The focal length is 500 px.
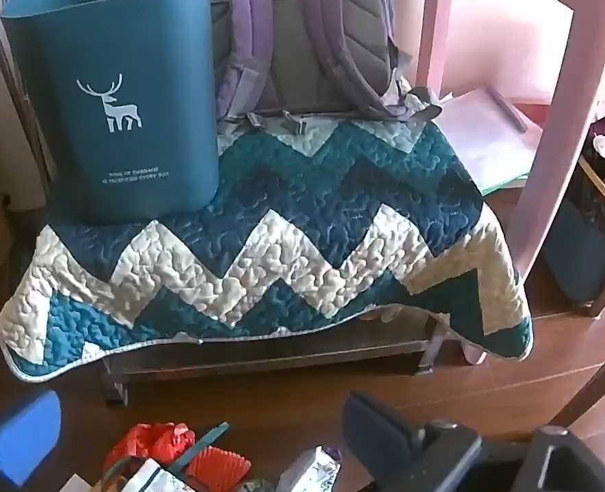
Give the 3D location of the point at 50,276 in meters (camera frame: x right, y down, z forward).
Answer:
(-0.310, 0.036, 0.578)

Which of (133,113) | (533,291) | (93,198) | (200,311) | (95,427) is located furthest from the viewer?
(533,291)

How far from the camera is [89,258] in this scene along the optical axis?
578 millimetres

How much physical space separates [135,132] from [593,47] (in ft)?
1.77

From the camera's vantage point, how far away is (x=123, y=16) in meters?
0.42

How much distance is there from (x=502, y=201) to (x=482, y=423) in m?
0.45

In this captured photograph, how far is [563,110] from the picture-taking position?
0.58 metres

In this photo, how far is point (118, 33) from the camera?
435 millimetres

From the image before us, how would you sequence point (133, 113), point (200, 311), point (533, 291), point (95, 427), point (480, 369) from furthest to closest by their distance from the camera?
point (533, 291), point (480, 369), point (95, 427), point (200, 311), point (133, 113)

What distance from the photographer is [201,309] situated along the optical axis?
2.149ft

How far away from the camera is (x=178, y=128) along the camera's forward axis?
0.53 meters

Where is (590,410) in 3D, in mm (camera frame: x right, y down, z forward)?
(604, 314, 882)

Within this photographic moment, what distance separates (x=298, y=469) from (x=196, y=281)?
33.0 centimetres

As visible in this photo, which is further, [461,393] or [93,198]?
[461,393]

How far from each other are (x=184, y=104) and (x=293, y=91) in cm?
30.2

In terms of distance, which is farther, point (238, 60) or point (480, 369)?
point (480, 369)

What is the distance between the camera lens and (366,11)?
74.4 centimetres

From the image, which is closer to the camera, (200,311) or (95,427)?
(200,311)

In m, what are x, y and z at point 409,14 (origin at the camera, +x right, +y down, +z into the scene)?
(0.235, -0.467, 0.951)

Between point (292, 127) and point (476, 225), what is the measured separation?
1.021 ft

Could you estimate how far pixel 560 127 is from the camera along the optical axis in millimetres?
591

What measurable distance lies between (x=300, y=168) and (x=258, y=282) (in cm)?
17.7

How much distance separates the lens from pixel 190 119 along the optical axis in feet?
1.75
